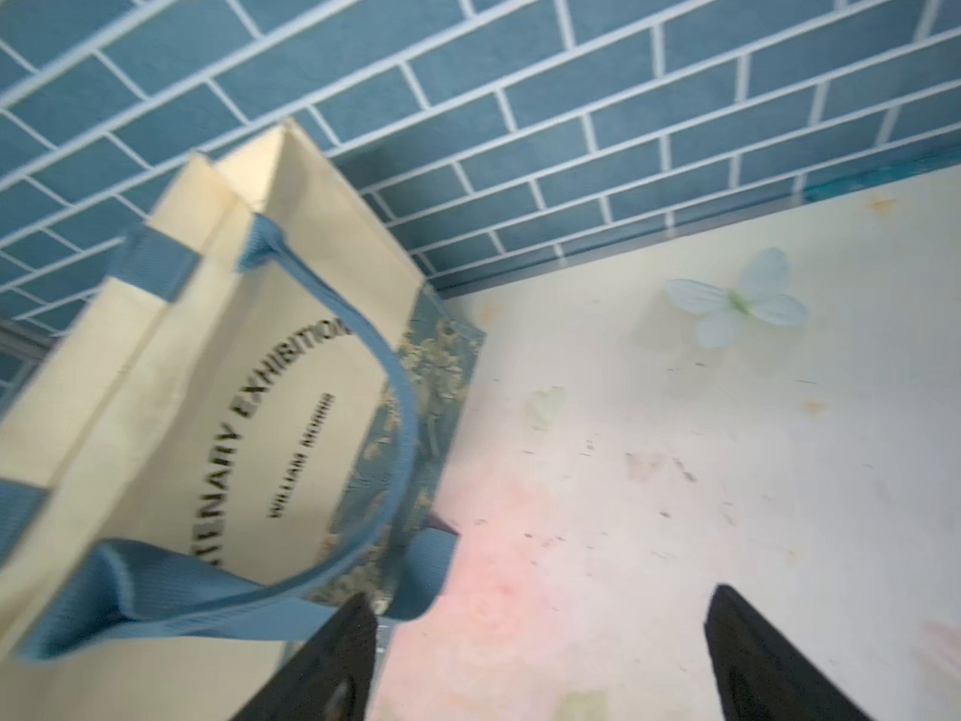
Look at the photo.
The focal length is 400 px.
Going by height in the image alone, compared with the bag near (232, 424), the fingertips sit lower.
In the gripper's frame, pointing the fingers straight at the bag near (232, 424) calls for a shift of 17.4 cm left and 4.1 cm down.
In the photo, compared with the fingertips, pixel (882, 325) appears higher.
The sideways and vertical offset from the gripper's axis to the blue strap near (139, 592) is 17.5 cm left and 7.3 cm down.
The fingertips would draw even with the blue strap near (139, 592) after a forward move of 5.6 cm.
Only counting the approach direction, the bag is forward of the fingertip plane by 13.2 cm.
